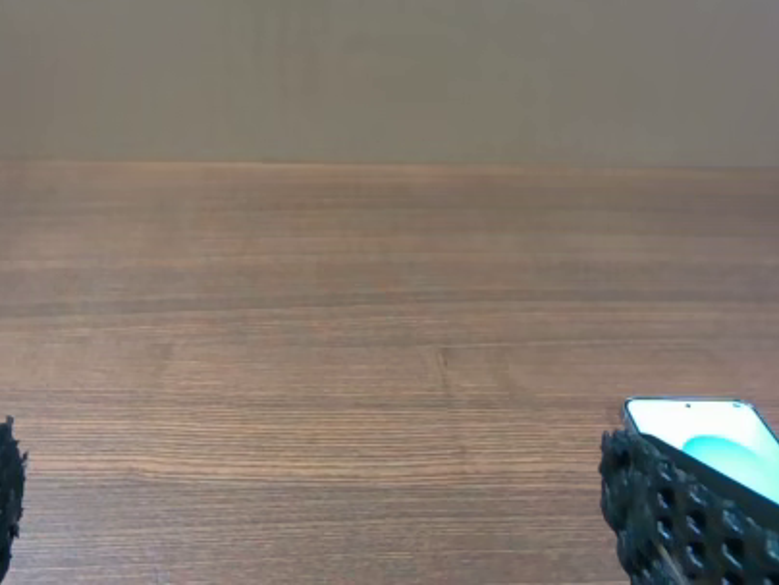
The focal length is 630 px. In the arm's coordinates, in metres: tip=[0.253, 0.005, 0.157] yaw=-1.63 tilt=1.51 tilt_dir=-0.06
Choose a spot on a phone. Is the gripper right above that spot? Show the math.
Phone: pixel (716, 429)
Going straight down, the gripper lands: below the image
Error right in the image ≈ 0.206 m
Error up in the image ≈ 0.165 m
Image right, in the arm's axes = (cos(yaw), sin(yaw)) = (cos(-1.63), sin(-1.63)) = (-0.059, -0.998)
Image up, in the arm's axes = (-sin(yaw), cos(yaw)) = (0.998, -0.059)
Move = error right * image right + error up * image up = 0.206 * (-0.059, -0.998) + 0.165 * (0.998, -0.059) = (0.153, -0.215) m
Target = tip + move = (0.253, 0.005) + (0.153, -0.215) = (0.406, -0.210) m
Distance to move = sqrt(0.153^2 + (-0.215)^2) = 0.264 m
Lined up (within 0.02 m)? 0.264 >= 0.02, so no
